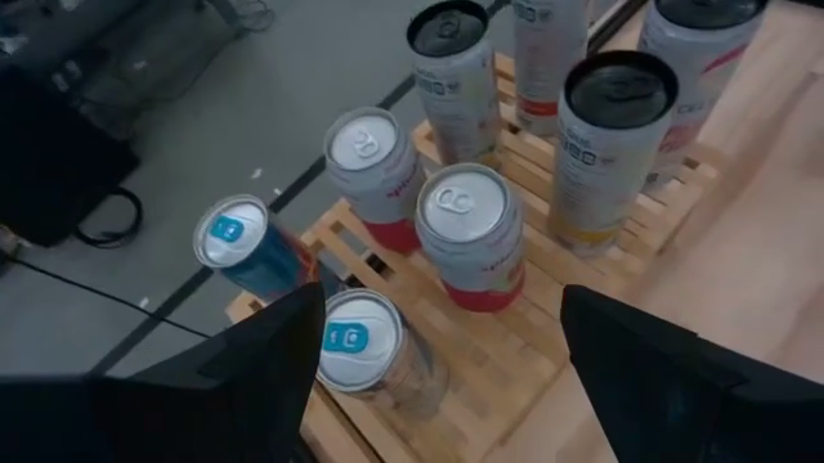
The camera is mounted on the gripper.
Q1. Move the end effector until it points at the blue-topped can located at <365, 347> — how far in each direction, sideways and vertical?
A. 0.035 metres left, 0.068 metres down
B. 0.035 metres right, 0.068 metres up
C. 0.035 metres left, 0.068 metres up
D. 0.035 metres right, 0.068 metres down
A1. A.

Q2. Tell me the distance between the camera and the blue-topped can located at <365, 347>.
A. 0.096 metres
B. 0.448 metres
C. 0.207 metres
D. 0.044 metres
A2. C.

